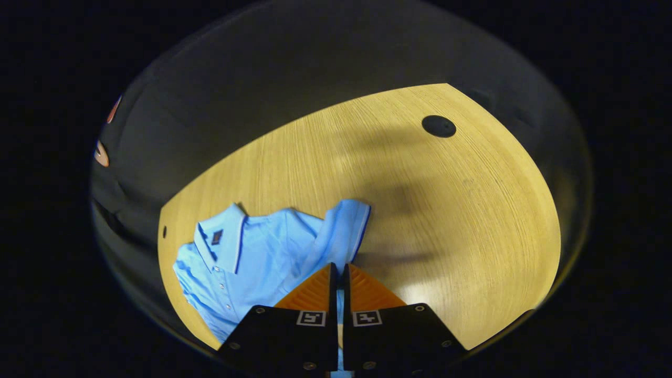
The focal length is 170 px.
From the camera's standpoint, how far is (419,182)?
0.588ft

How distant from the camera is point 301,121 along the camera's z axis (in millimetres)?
295

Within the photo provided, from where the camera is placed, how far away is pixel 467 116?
191mm

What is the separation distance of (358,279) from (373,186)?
0.401 ft

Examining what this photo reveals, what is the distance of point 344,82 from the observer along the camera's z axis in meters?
0.23

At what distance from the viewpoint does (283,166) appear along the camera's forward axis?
0.26m

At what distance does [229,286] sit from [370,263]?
0.23 meters

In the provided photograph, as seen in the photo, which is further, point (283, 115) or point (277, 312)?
point (283, 115)

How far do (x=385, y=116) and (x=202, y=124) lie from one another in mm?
334

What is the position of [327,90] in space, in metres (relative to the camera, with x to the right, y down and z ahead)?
(-0.016, -0.203, 0.241)

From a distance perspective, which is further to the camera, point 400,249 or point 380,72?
point 380,72

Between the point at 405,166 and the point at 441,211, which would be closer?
the point at 441,211

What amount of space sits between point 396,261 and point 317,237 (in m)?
0.09

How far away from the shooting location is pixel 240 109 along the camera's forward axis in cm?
22.5

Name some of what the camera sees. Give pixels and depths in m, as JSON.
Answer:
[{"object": "wooden table", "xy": [430, 220], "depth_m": 0.158}, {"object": "light blue polo shirt", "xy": [257, 247], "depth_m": 0.198}, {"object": "round black cap", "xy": [438, 126], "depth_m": 0.202}]

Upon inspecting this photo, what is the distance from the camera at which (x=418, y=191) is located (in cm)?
17.6

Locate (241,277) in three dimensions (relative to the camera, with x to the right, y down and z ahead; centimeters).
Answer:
(-14.2, 14.2, 19.0)

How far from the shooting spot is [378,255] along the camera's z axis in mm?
160
